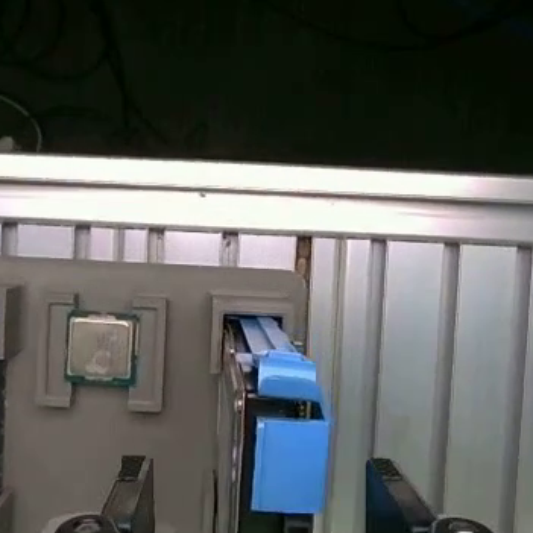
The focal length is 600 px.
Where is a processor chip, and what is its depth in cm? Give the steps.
Pixel: (102, 339)
Edges: (99, 383), (103, 315)
Span in pixels = sqrt((103 - 99)^2 + (383 - 315)^2) = 68 px
Physical span: about 3.6 cm
Distance = focal length * physical span / span in pixels = 600 * 3.6 / 68 = 31.8 cm
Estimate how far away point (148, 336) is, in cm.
30.9
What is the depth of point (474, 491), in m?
0.328
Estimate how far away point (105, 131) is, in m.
1.158
